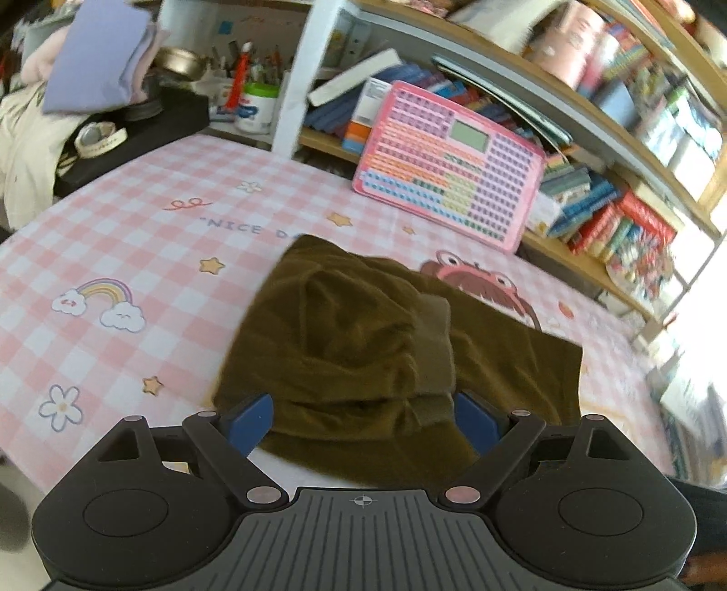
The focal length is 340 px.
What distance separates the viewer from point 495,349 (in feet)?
1.105

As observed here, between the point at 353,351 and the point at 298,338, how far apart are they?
3.8cm

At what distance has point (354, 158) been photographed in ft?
1.822

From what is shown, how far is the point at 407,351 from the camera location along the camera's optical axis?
246mm

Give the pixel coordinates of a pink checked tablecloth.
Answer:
[136,254]

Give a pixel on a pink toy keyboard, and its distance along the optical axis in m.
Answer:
(450, 163), 0.520 m

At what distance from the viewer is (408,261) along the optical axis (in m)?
0.431

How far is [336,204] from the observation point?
47.9 cm

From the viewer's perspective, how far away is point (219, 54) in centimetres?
59.7

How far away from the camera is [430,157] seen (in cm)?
51.6

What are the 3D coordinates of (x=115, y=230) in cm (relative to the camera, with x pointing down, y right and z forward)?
(-9.2, -27.4, 29.4)

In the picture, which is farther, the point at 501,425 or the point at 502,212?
the point at 502,212

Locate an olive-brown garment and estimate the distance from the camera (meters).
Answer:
(386,355), 0.236 meters

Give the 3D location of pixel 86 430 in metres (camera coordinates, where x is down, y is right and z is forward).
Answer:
(0.078, -0.186, 0.161)

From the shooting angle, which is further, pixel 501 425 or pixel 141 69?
pixel 141 69

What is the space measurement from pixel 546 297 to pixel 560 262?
139mm

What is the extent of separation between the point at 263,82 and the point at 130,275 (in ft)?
1.891

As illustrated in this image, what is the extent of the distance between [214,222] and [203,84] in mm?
457

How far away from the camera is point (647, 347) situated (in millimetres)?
516

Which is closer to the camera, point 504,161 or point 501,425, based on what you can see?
point 501,425

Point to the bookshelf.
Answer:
[614, 136]
